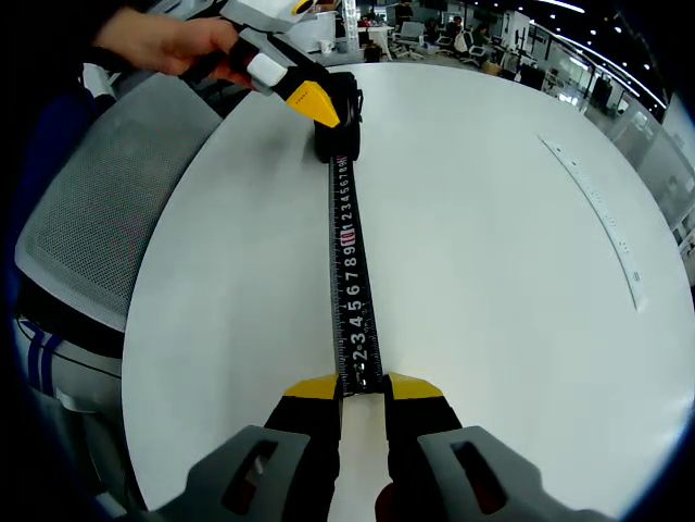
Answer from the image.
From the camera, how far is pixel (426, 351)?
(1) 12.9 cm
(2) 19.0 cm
1
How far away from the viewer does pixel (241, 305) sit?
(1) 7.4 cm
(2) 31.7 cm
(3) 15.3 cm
3
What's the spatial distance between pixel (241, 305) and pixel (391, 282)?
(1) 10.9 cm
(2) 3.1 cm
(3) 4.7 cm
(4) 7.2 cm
1
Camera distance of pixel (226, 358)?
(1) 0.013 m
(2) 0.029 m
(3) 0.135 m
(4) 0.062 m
3
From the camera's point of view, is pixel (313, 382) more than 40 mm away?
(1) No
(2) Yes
2
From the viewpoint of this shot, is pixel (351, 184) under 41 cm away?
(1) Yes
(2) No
1
